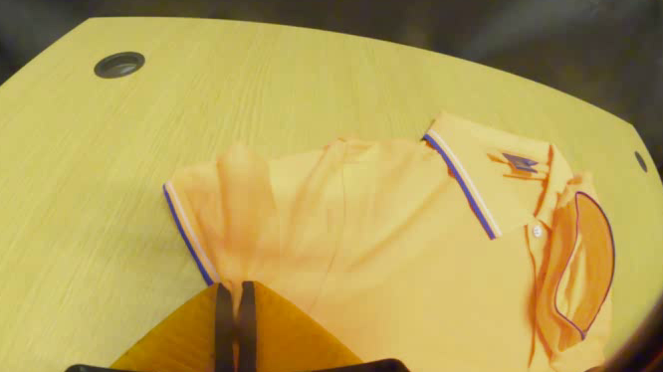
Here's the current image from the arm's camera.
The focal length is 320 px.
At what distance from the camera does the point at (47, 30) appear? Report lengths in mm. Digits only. 296
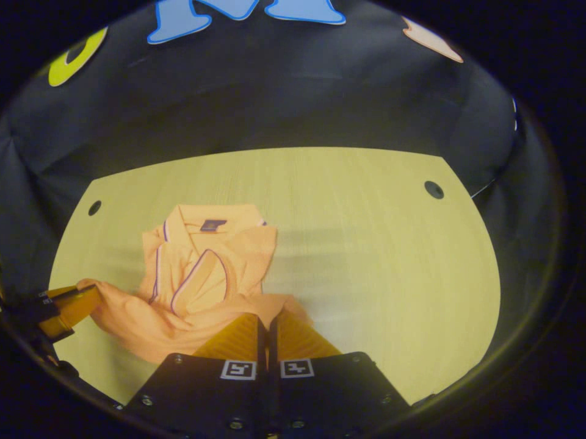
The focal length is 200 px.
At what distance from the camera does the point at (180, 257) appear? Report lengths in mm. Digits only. 261
